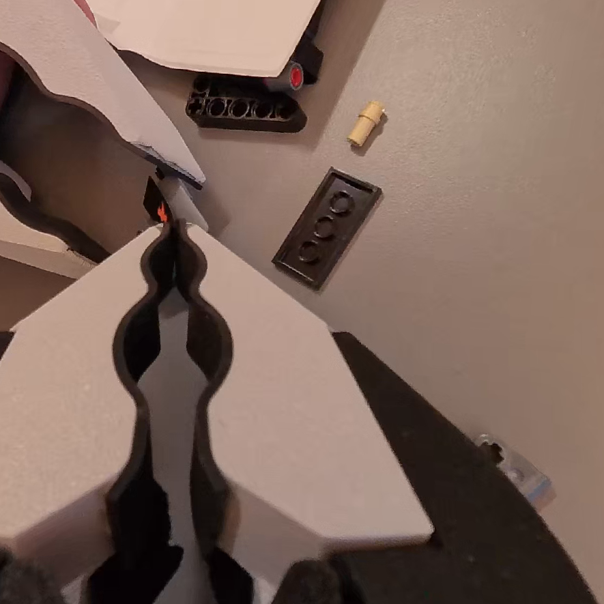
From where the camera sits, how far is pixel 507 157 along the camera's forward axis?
152 mm

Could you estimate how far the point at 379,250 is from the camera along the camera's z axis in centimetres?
15.7

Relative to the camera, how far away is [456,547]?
70mm

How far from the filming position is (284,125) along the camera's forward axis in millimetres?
165

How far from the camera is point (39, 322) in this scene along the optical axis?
8.8 cm

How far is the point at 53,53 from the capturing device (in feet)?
0.427

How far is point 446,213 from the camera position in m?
0.154

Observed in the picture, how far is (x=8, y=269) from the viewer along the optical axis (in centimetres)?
19.7
